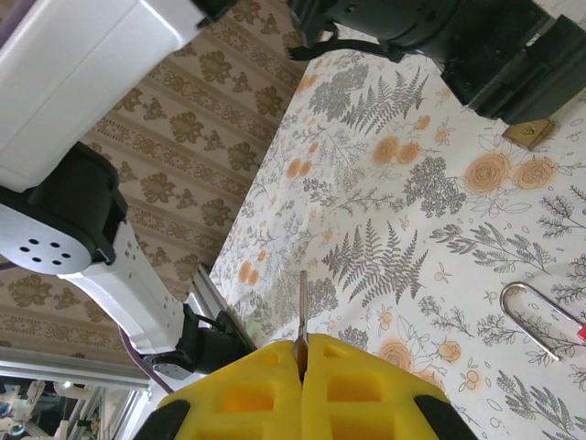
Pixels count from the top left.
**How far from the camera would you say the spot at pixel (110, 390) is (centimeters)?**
105.1 centimeters

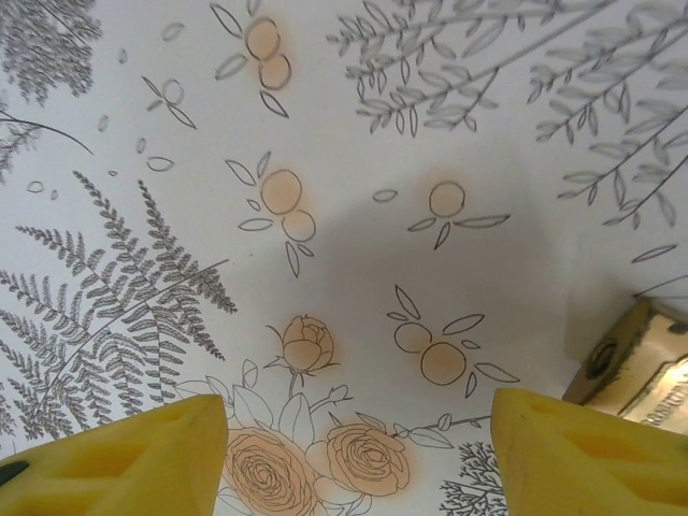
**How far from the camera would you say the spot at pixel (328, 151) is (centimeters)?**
10.3 centimeters

